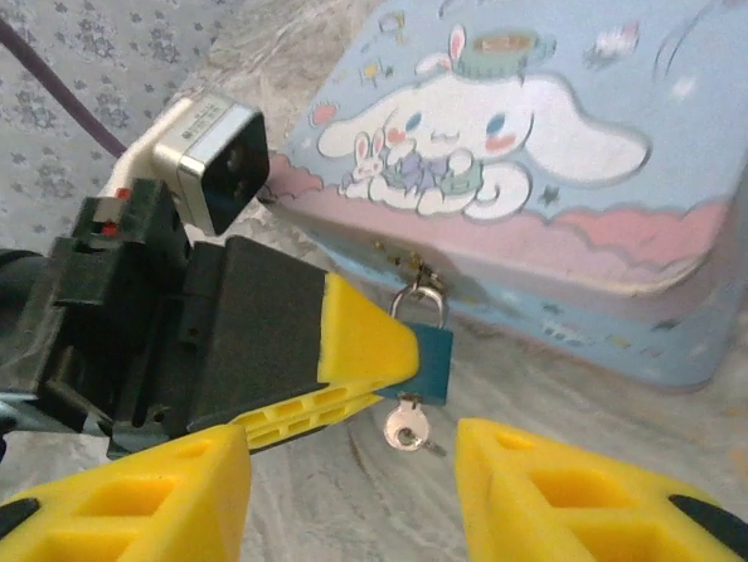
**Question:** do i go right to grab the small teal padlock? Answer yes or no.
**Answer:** Yes.

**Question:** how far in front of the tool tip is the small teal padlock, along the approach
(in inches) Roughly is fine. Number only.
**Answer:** 2

